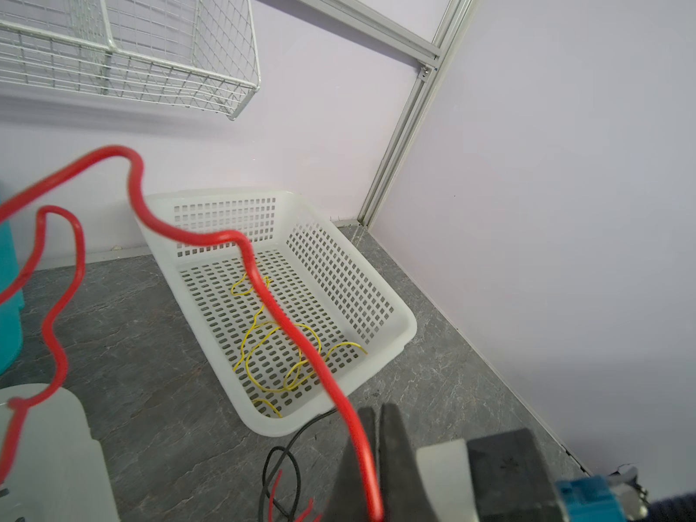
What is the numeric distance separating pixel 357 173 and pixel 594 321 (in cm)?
55.1

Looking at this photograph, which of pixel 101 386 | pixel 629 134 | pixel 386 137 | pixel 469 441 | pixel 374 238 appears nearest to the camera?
pixel 469 441

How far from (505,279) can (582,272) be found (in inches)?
5.14

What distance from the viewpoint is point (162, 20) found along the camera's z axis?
348mm

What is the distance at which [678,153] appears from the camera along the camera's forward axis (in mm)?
372

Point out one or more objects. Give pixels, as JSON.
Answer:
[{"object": "red cable", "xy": [143, 213]}]

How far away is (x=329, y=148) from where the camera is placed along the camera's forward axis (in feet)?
1.995

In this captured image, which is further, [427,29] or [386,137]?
[386,137]

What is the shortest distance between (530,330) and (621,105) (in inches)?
15.02

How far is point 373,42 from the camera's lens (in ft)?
1.678

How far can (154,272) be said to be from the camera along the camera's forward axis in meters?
0.460

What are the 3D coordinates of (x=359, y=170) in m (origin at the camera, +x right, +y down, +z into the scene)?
(0.031, -0.204, 0.704)

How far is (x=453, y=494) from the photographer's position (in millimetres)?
94

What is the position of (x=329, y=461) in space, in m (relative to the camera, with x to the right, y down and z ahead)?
(-0.020, 0.225, 0.358)

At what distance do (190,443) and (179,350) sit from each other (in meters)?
0.109

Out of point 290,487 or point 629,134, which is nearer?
point 290,487

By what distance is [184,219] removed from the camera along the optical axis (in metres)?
0.451

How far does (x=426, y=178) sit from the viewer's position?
66.8cm
